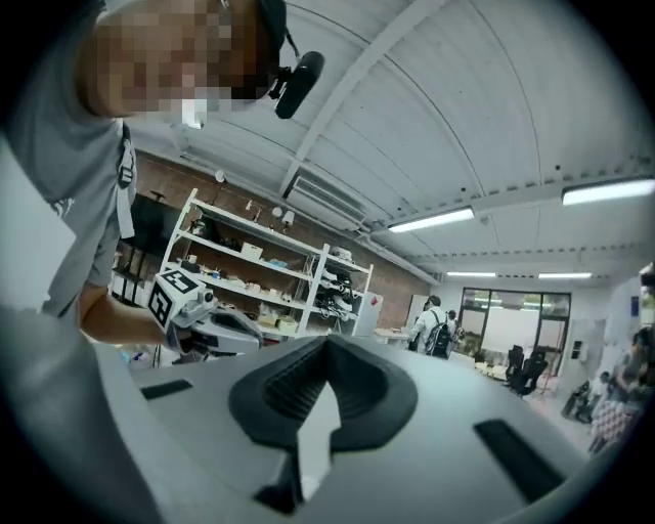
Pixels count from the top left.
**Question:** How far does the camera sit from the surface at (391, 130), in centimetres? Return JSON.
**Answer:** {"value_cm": 86.4}

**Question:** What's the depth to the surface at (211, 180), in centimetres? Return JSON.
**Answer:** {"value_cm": 163.5}

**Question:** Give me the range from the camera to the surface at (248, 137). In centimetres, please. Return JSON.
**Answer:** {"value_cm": 112.1}

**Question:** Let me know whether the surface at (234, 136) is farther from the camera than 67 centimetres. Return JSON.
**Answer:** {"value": true}

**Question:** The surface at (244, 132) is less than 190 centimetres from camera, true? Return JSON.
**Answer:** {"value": true}

